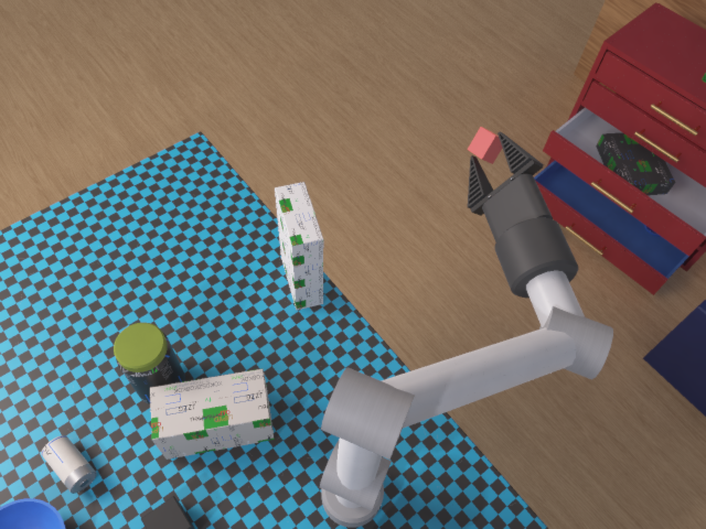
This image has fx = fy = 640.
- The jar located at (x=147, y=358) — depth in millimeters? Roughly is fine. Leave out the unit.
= 708
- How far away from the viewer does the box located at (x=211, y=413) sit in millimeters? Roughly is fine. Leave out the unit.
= 719
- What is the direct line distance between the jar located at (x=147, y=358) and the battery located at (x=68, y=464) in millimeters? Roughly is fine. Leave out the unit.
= 159
